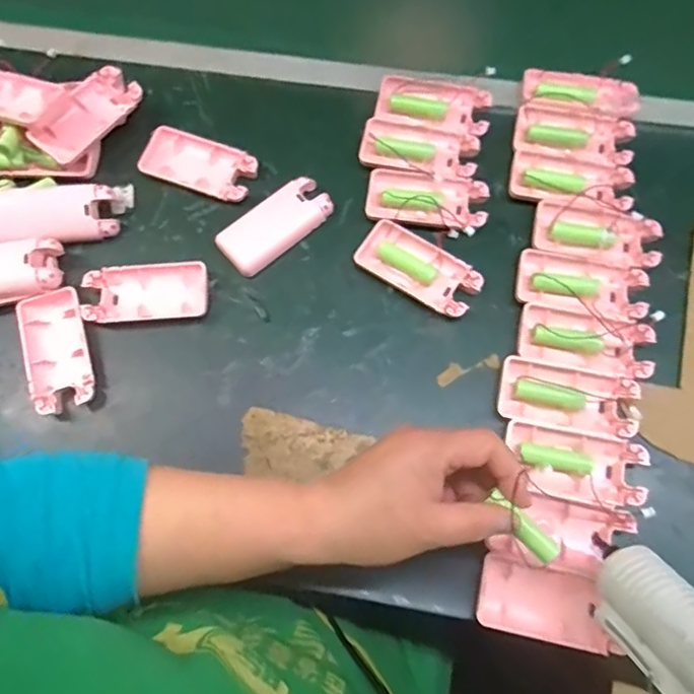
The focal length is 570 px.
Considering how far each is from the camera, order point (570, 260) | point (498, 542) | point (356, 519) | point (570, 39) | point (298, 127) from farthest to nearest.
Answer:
1. point (570, 39)
2. point (298, 127)
3. point (570, 260)
4. point (498, 542)
5. point (356, 519)

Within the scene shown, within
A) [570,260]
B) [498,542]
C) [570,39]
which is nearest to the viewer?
[498,542]

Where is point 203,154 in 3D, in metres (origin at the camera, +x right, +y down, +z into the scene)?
(-0.122, -0.164, 0.482)

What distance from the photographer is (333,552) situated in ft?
0.999

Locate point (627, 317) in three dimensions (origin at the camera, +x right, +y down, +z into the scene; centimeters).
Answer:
(20.9, -2.2, 42.3)

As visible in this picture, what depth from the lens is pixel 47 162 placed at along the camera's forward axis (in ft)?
1.577

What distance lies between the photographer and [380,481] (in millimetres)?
308

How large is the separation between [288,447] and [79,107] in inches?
13.20

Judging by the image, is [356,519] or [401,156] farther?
[401,156]

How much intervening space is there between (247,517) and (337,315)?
0.183 m

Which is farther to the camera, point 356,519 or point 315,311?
point 315,311

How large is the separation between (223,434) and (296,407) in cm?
5.7

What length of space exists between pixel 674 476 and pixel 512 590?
0.142 m

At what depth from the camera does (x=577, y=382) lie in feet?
1.341

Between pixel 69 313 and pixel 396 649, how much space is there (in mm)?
401

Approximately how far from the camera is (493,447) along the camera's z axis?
0.319m

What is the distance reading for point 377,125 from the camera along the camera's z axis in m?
0.481

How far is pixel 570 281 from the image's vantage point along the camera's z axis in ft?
1.424

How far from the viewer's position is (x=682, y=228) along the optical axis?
457mm

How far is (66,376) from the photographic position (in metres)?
0.434

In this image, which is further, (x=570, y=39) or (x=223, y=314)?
(x=570, y=39)

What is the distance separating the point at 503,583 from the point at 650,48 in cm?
71.5

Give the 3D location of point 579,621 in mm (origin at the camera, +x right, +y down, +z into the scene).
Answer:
(150, 177, 364)
